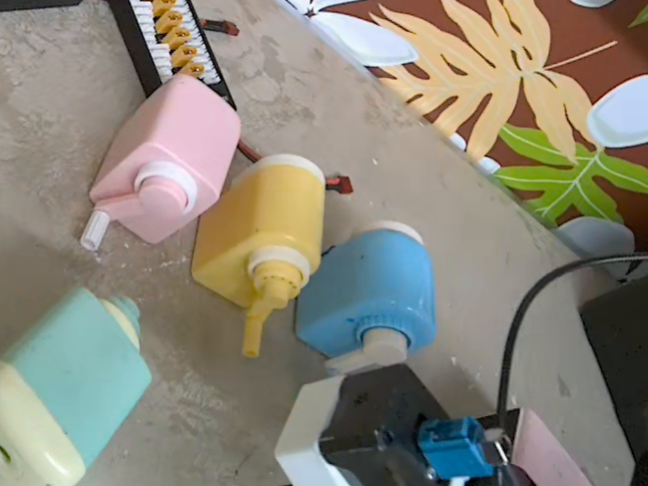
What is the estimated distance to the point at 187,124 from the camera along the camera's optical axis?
1.205 ft

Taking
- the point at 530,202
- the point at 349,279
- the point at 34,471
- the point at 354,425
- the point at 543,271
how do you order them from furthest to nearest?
1. the point at 530,202
2. the point at 543,271
3. the point at 349,279
4. the point at 34,471
5. the point at 354,425

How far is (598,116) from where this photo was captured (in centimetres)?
75.6

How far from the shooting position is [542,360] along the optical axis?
0.70 meters

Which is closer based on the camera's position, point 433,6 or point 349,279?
point 349,279

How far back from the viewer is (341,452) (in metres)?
0.23

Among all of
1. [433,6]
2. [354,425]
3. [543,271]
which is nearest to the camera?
[354,425]

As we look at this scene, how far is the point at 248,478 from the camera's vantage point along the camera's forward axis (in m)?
0.42

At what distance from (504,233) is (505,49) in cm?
17.3

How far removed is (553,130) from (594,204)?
11.6 cm

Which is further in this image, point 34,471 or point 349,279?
point 349,279

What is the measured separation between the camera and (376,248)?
46.1 cm

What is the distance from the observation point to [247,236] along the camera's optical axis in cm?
39.7

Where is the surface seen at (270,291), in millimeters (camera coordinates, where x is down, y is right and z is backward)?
(24, -33, -390)

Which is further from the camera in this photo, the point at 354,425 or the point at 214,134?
the point at 214,134

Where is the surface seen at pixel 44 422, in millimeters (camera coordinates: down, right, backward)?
(64, -107, -254)

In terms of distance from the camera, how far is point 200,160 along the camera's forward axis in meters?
0.37

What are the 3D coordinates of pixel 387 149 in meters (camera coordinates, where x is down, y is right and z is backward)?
(-0.086, 0.055, -0.661)

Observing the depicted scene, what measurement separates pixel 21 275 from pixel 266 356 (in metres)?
0.17

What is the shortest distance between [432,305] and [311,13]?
1.156ft

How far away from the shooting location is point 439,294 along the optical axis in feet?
2.06

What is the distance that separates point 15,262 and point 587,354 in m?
0.59

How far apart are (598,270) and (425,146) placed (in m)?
0.28
